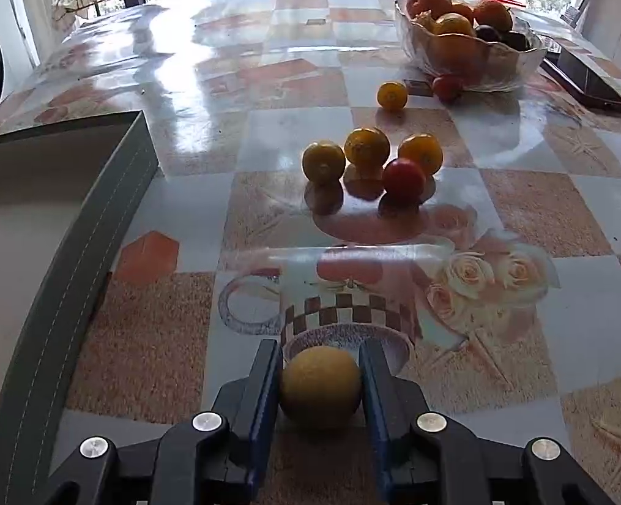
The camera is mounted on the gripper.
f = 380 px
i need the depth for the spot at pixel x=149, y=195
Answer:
around 0.185 metres
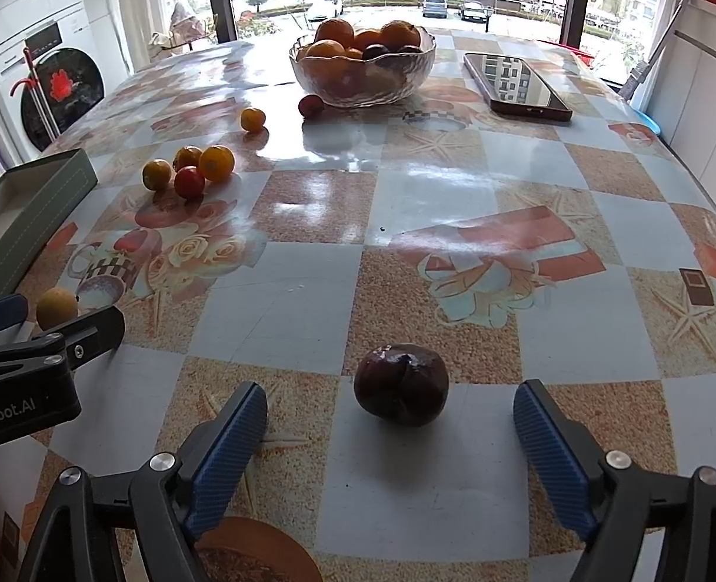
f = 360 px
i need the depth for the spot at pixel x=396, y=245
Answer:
around 0.164 metres
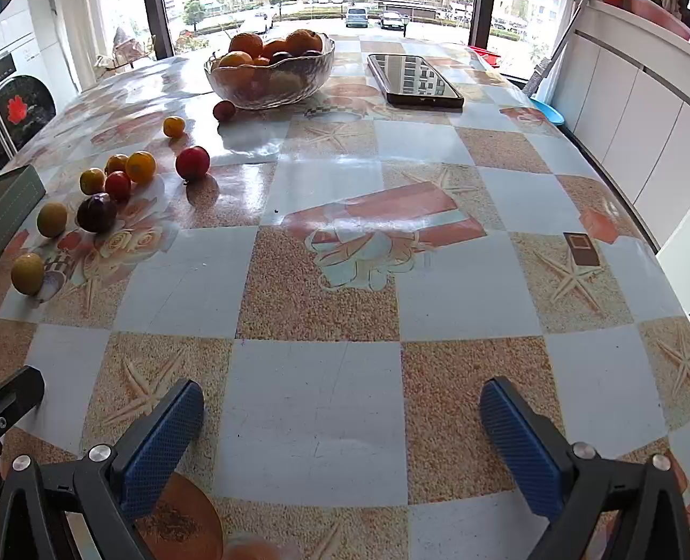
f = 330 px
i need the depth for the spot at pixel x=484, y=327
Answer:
around 0.129 metres
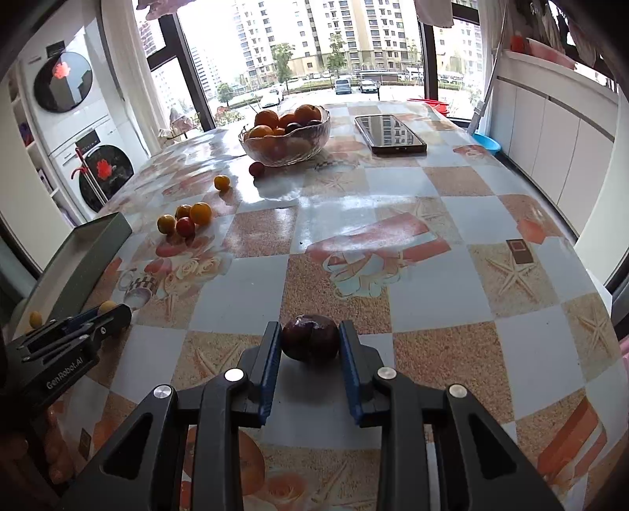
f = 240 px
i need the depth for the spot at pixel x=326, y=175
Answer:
around 0.247 metres
